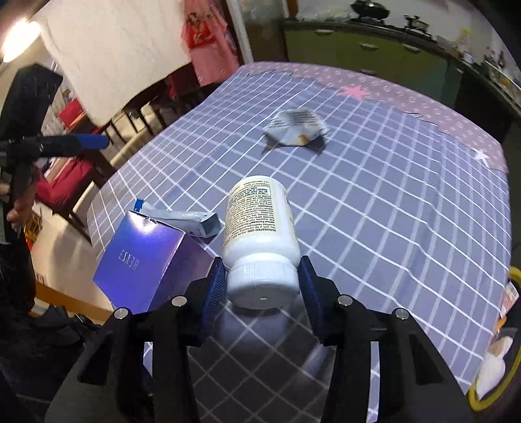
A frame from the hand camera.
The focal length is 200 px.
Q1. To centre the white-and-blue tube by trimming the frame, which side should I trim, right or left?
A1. right

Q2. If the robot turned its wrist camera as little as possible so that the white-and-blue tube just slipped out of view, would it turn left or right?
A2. right

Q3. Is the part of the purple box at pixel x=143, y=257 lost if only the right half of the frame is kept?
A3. yes

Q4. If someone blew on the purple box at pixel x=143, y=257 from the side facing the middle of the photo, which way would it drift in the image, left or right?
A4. left

